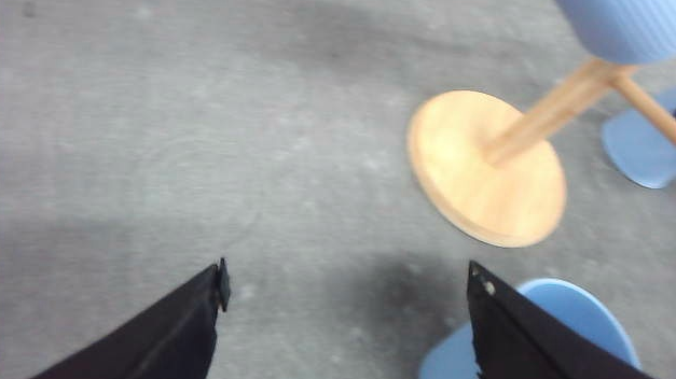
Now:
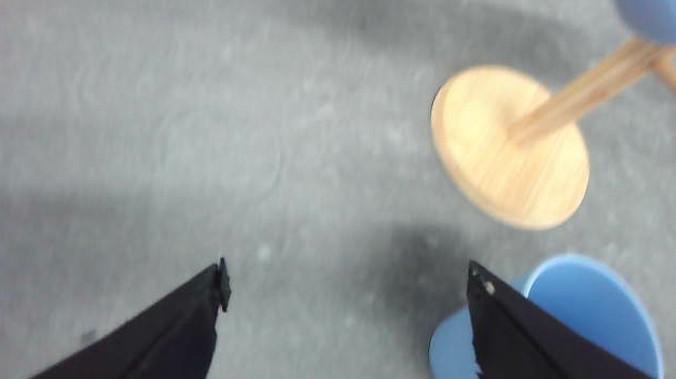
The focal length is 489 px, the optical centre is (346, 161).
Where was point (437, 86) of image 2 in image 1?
[411, 112]
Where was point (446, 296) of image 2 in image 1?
[433, 325]
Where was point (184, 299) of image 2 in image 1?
on the gripper
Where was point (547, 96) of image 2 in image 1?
[518, 115]
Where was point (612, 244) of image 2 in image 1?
[592, 261]
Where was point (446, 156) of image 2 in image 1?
[424, 181]
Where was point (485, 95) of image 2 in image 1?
[459, 118]
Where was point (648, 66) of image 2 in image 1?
[609, 82]
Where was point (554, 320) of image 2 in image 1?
on the gripper
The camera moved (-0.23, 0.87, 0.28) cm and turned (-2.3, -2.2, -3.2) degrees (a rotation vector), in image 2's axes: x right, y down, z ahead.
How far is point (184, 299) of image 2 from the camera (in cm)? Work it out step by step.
In image 1: it moves with the camera, so can't triangulate
Depth ≈ 10.5 cm
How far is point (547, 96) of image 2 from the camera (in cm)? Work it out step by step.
In image 1: (518, 115)
Lens distortion: small
With the camera's turn undone = (518, 115) rotated by (2.3, 2.2, 3.2) degrees = (543, 105)
Disparity in y = 105 − 96 = 9 px, too small to triangulate
Depth ≈ 45.9 cm
